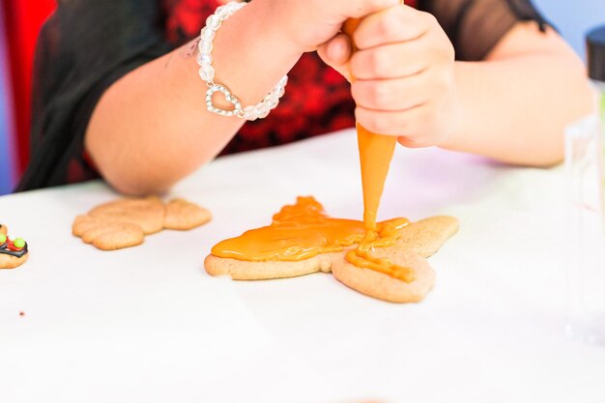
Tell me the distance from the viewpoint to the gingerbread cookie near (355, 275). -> approx. 23.0 inches
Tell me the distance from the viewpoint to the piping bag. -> approx. 22.8 inches
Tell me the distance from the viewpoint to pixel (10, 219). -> approx. 26.9 inches
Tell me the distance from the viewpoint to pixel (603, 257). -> approx. 23.4 inches
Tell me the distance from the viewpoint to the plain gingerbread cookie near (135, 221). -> approx. 26.2 inches
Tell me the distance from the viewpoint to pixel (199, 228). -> approx. 26.2 inches
